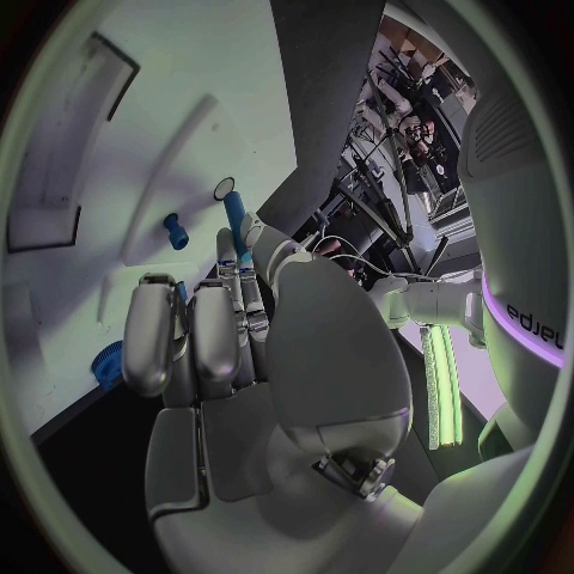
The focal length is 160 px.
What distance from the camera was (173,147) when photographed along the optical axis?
67 millimetres

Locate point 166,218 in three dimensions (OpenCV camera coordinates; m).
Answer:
(-0.088, -0.041, 0.099)

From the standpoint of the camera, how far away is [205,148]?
3.39 inches

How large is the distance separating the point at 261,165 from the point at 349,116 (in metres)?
0.19

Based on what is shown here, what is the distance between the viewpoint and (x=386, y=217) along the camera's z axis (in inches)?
23.46

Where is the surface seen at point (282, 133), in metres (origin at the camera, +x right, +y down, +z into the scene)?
(0.000, -0.126, 0.136)

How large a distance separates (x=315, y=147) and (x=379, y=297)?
34.5 centimetres

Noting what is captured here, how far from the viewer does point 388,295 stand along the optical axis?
1.262 ft

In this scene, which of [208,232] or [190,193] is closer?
[190,193]

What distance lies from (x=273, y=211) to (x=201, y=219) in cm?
17.6

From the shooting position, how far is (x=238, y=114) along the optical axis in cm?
8.5

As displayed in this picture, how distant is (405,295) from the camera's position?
36.1 centimetres

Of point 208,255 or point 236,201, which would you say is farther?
point 208,255

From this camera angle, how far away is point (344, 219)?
139.7 centimetres

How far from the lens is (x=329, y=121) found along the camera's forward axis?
6.91 inches

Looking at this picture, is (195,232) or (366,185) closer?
(195,232)

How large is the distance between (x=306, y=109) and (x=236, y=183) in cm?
10.1
